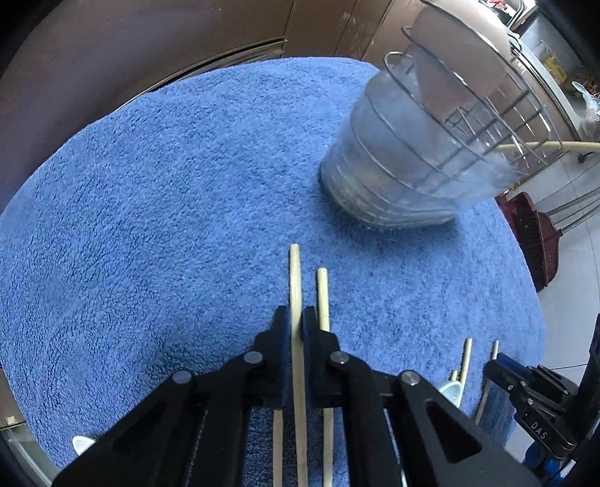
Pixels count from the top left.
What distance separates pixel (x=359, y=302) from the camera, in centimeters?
12.9
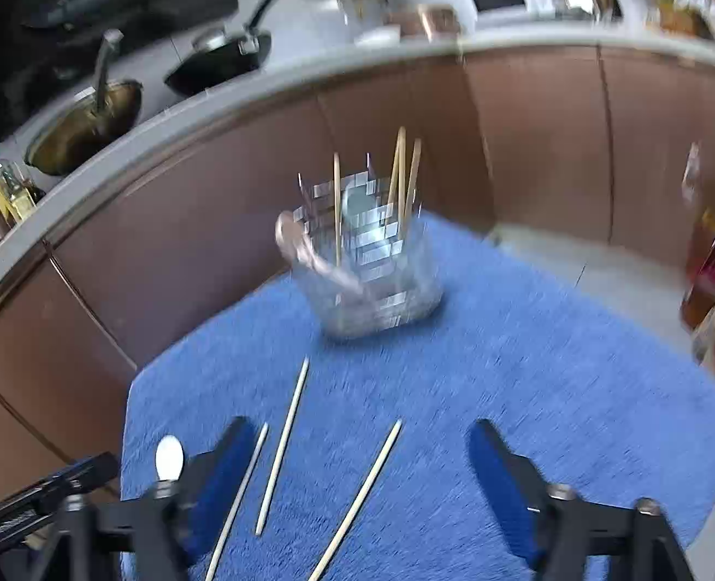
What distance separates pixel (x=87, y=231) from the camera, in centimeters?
39.0
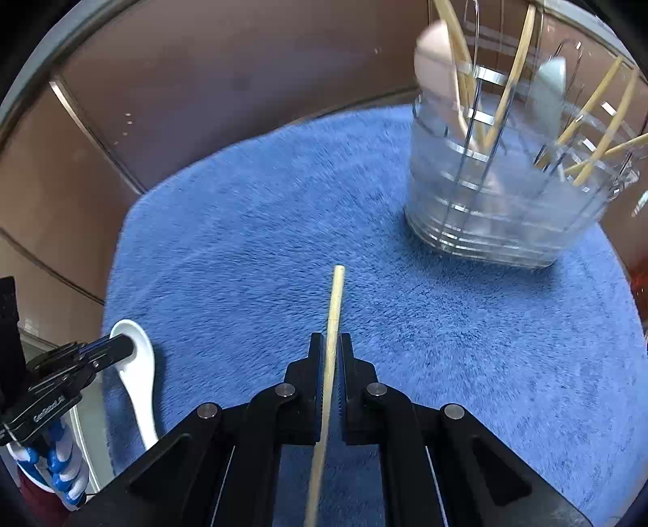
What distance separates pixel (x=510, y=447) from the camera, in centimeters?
10.0
